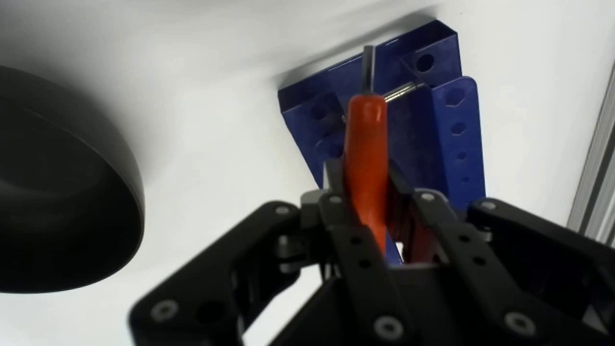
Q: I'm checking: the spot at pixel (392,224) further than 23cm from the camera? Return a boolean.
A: false
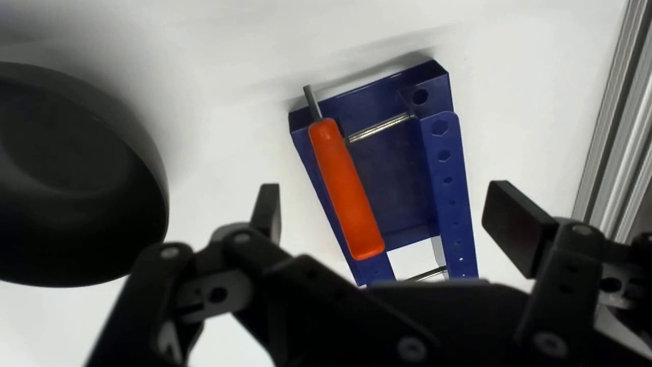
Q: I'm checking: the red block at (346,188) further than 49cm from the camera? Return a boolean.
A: false
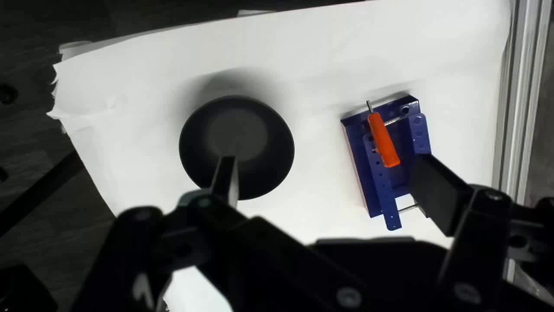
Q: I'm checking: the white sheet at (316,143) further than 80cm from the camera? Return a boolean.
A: false
